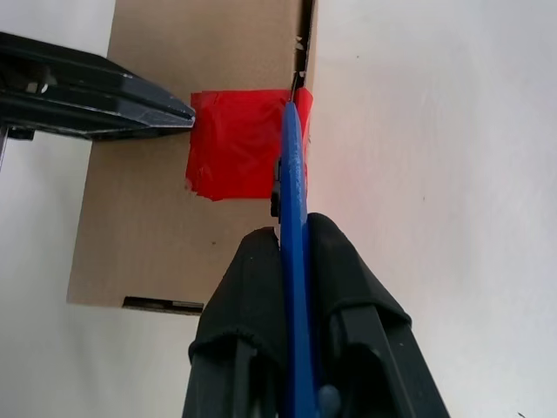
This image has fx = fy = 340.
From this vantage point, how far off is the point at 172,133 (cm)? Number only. 13
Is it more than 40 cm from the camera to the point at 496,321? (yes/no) No.
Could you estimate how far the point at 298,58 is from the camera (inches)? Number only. 5
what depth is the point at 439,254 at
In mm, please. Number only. 186
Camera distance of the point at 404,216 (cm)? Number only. 19
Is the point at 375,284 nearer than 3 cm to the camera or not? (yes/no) No.
